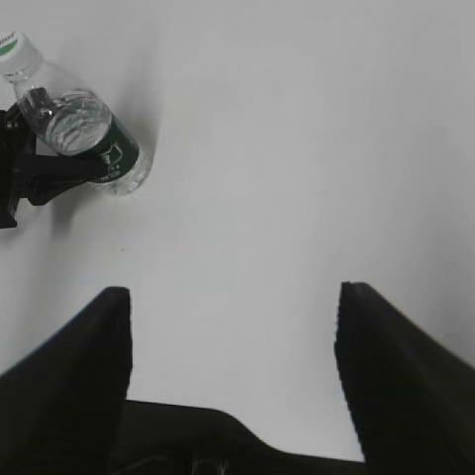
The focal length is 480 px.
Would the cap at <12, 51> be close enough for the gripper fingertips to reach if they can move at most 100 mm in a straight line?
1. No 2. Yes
1.
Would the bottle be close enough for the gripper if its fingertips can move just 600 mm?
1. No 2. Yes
2.
